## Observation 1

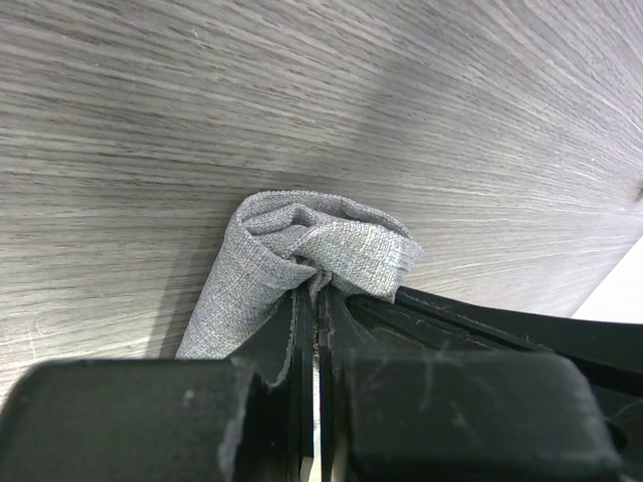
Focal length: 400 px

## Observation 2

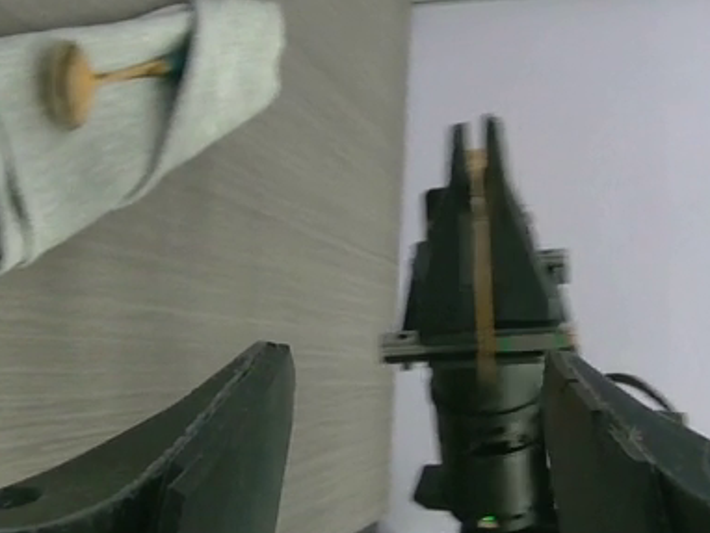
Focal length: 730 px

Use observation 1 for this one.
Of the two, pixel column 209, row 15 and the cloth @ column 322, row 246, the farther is the cloth @ column 322, row 246.
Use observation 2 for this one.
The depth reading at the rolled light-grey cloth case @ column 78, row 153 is 358 millimeters.
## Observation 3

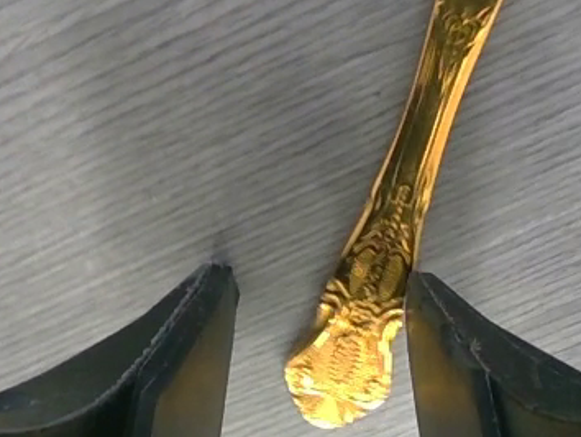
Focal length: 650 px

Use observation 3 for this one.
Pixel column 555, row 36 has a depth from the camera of 134 millimeters.
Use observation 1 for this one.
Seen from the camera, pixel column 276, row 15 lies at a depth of 96 millimeters.
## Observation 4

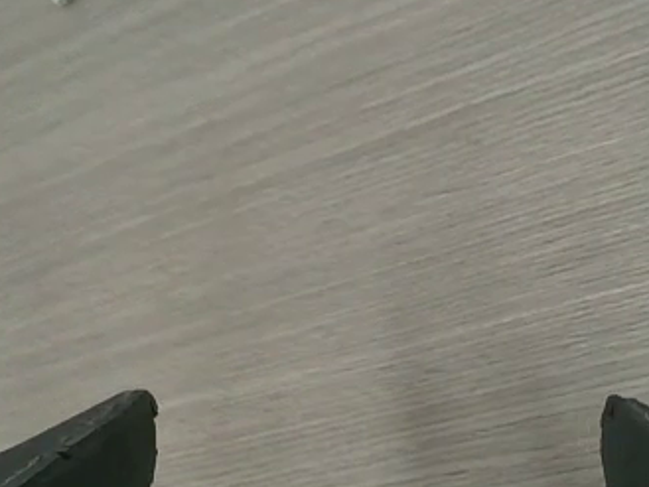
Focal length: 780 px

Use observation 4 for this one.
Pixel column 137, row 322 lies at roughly 328 millimeters from the camera.
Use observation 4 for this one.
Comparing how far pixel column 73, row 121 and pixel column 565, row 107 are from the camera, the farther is pixel column 73, row 121.
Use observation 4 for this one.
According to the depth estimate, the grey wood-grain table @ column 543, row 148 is 275 millimeters from the camera.
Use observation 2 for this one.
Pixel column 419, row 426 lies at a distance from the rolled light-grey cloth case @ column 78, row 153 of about 629 millimeters.
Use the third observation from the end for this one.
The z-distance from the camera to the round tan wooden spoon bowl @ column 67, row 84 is 343 millimeters.
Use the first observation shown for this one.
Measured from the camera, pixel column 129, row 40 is 82 millimeters away.
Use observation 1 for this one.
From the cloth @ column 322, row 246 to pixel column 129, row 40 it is 74 millimeters.
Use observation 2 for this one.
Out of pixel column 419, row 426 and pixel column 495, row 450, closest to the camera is pixel column 495, row 450.
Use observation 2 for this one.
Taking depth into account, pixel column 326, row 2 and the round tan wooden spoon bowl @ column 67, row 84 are 397 millimeters apart.
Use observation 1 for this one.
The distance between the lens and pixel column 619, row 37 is 196 millimeters.
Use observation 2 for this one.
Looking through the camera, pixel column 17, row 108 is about 319 millimeters away.
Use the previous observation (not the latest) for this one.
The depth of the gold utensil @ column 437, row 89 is 136 millimeters.
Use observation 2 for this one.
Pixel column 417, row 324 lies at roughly 288 millimeters from the camera.
